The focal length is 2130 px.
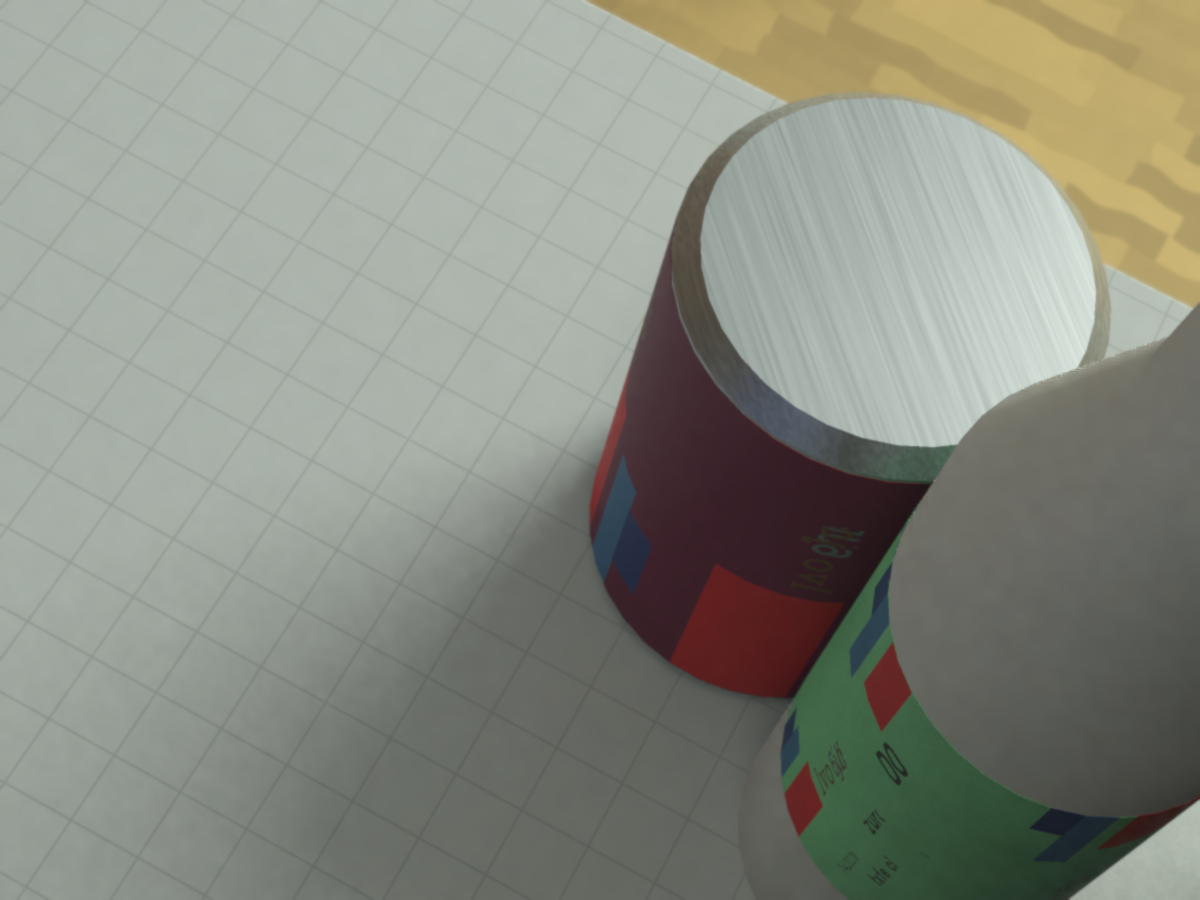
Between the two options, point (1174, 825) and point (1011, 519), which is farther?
point (1174, 825)

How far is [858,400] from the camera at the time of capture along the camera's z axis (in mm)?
335

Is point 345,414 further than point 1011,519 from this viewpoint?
Yes

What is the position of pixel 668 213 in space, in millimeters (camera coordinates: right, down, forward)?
(15, -53, 477)

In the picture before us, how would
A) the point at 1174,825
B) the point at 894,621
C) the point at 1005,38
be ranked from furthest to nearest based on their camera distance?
1. the point at 1005,38
2. the point at 1174,825
3. the point at 894,621

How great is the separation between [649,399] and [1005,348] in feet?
0.207

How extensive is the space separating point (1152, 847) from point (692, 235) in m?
0.169

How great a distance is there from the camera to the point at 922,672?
303mm

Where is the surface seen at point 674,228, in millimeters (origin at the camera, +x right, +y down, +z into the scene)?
(12, -36, 350)

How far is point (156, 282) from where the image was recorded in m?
0.452

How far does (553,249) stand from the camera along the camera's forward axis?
46.9 cm

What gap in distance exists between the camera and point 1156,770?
285mm

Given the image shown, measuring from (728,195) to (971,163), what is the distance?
0.141ft

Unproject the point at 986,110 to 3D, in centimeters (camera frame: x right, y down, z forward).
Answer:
(23.3, -20.4, 128.4)

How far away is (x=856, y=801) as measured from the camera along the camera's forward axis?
1.129ft

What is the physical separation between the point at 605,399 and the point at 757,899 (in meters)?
0.111

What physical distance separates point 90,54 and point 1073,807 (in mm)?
286

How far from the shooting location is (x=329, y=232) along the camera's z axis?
46.3 cm

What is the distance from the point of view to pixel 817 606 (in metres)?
0.381

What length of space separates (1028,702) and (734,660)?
13.0cm

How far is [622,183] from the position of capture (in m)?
0.479

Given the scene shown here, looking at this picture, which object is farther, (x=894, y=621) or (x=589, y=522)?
(x=589, y=522)

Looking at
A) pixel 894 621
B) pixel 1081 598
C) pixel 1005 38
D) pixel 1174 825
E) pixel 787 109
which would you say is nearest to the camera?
pixel 1081 598
